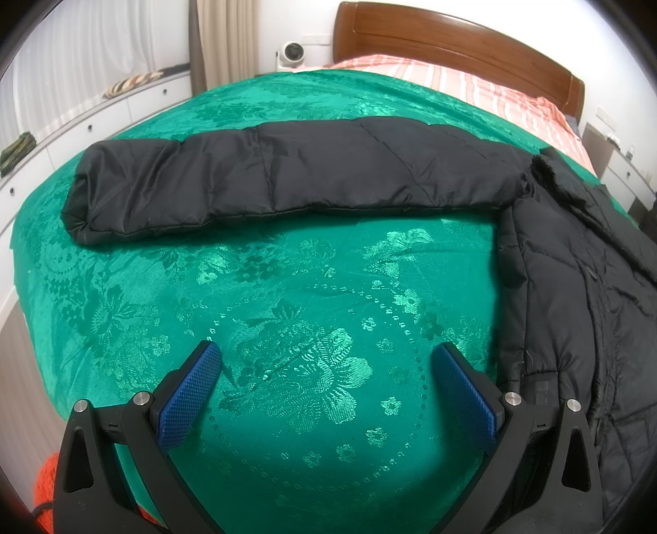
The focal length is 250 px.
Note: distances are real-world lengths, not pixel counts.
Please give distance of the point at (166, 233) from the point at (173, 267). Tell me briefly.
Just about 2.6cm.

Can you estimate how far the point at (302, 161) is from the point at (476, 364)? Tell me briefly.
About 16.9cm apart.

Could you tell me how far apart the point at (258, 270) and the point at (200, 121) really are? Tell me briefly.
Around 33.6cm.

Would the point at (476, 364) be more than 20cm from the camera in this shot? Reply YES or NO.
NO

what depth is the point at (200, 121) at
Tell me briefly.
31.3cm or so.

How far into the scene is the point at (378, 264), counting from the camera? Tell me briefly.
Somewhere near 14.3cm.

closest to cam between the point at (173, 267) and the point at (302, 161)? Answer in a sentence.
The point at (173, 267) is nearer the lens.

